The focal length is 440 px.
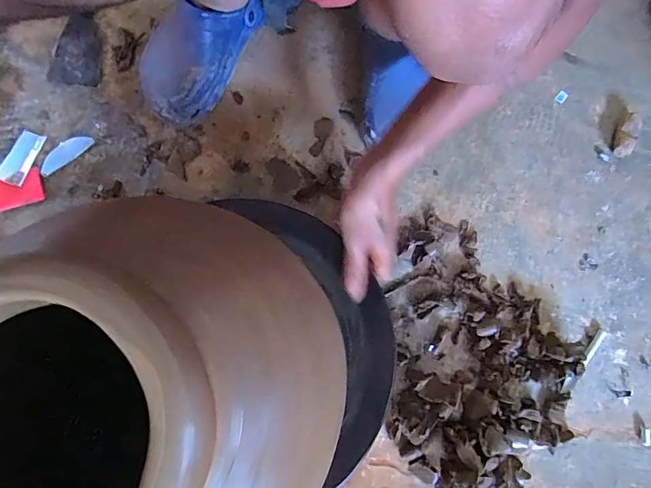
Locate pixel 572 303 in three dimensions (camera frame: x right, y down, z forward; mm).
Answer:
(325, 78, 553)

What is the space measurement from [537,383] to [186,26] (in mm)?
620

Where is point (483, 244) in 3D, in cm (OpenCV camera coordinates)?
(21.1, 0.0, 57.2)

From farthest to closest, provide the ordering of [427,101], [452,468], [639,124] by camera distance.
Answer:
[639,124] > [452,468] > [427,101]

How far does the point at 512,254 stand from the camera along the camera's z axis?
1.862 feet

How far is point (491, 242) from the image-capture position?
1.877 feet

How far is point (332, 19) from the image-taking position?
62.6 cm

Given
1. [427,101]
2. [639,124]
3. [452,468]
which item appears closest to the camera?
[427,101]

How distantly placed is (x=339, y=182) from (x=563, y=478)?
0.469 metres

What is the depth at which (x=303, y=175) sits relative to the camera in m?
0.605

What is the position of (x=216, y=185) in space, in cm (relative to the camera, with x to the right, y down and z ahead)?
(-14.5, -7.9, 61.6)

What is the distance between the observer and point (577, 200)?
573mm

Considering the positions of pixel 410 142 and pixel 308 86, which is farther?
pixel 308 86

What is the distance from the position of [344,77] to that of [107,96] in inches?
12.85

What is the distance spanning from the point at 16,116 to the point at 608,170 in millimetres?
807

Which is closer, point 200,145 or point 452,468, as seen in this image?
point 452,468

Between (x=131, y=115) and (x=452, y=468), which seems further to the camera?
(x=131, y=115)

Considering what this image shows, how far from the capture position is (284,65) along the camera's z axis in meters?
0.627

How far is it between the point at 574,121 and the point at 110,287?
61.6 centimetres

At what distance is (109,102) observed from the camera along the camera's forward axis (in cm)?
63.9

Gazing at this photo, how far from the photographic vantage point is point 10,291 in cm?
18.7

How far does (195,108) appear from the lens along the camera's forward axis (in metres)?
0.596

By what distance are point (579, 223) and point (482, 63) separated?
43.2 centimetres
